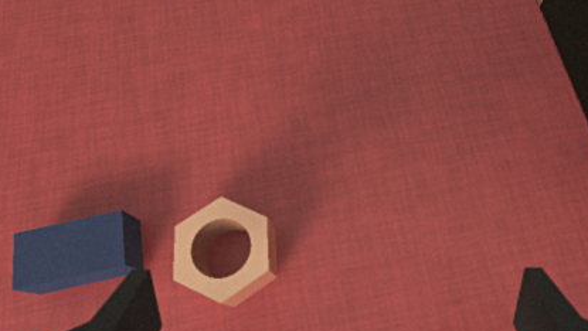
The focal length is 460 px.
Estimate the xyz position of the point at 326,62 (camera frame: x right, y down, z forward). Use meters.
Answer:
(0.015, -0.045, 0.203)

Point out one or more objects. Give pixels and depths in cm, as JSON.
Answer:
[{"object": "block", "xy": [77, 252], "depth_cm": 17.1}, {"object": "nut", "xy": [206, 234], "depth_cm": 17.2}]

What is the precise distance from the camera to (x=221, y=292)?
15.6cm

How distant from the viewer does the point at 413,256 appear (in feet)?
0.548

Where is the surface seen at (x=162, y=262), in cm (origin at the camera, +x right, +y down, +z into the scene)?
(-4.9, 3.7, 18.1)

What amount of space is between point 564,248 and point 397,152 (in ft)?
0.239

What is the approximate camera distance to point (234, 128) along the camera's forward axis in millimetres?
198

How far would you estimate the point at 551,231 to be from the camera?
16.3 cm

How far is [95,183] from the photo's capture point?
0.647 ft

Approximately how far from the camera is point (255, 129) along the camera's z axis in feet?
0.643

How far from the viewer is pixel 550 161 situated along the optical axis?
17.2 centimetres

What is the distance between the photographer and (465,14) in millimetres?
203
